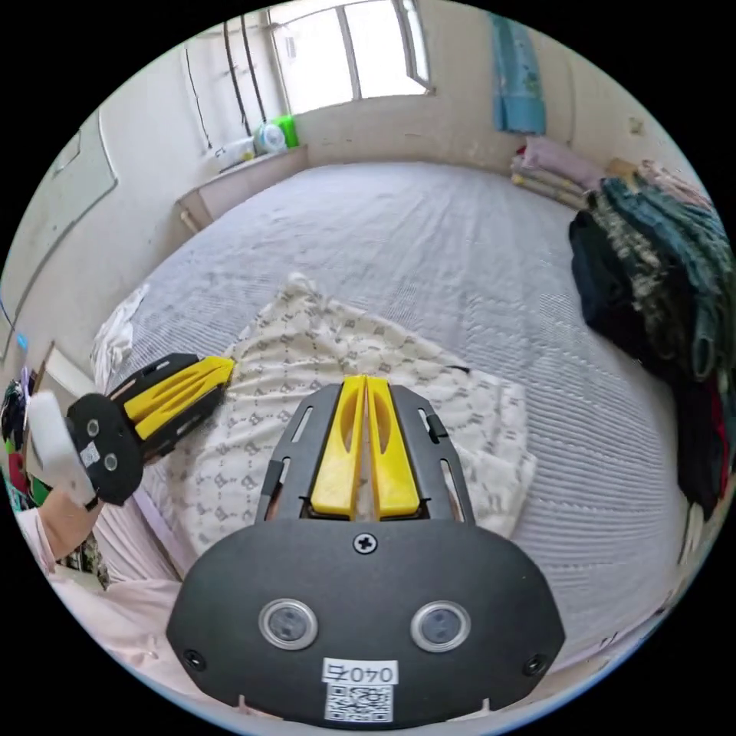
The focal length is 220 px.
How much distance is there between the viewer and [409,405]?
95 millimetres

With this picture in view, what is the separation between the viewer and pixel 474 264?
319 millimetres

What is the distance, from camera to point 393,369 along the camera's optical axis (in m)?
0.196

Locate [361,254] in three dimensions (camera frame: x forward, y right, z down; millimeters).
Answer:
(362, -14, -228)

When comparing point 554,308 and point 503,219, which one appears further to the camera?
point 503,219

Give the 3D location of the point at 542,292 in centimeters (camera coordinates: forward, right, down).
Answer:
(27.4, 28.9, -14.2)

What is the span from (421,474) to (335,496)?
2.9 cm

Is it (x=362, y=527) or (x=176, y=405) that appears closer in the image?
(x=362, y=527)

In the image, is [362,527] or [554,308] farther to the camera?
[554,308]

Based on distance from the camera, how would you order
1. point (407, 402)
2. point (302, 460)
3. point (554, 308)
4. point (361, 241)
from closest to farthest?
point (302, 460) < point (407, 402) < point (554, 308) < point (361, 241)

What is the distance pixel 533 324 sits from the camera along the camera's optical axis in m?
0.242

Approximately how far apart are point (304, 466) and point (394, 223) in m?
0.538

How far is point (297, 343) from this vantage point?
0.703 ft

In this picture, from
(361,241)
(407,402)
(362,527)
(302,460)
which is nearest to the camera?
(362,527)

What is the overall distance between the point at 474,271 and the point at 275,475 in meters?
0.382

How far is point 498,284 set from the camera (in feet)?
0.952

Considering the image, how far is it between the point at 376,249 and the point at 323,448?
15.52 inches

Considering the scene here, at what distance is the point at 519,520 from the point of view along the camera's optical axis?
117 millimetres

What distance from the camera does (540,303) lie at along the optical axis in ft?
0.858

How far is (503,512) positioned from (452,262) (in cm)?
36.3

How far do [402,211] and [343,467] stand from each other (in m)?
0.628

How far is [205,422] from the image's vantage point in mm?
179

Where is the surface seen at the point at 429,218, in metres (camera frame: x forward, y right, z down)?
(0.435, 0.149, -0.389)
